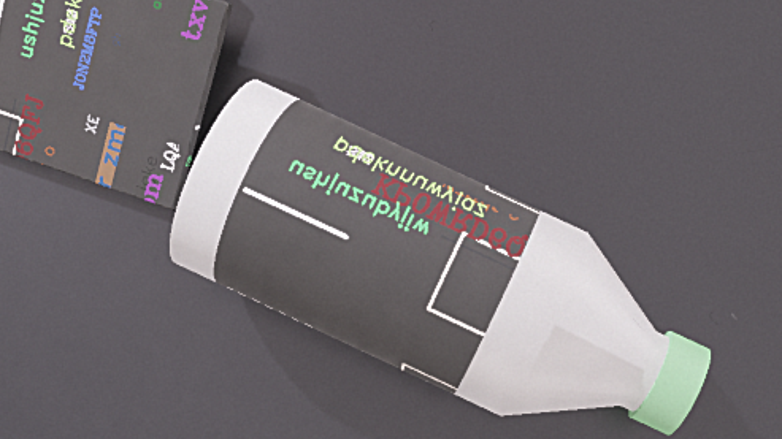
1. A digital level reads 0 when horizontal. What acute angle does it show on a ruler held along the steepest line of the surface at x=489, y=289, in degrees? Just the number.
1
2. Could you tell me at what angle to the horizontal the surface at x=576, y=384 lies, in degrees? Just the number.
46
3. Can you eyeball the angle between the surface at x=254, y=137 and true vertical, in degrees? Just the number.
68
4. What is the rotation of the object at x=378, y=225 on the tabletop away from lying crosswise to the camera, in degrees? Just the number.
25
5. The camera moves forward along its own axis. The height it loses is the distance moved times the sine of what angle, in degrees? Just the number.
82
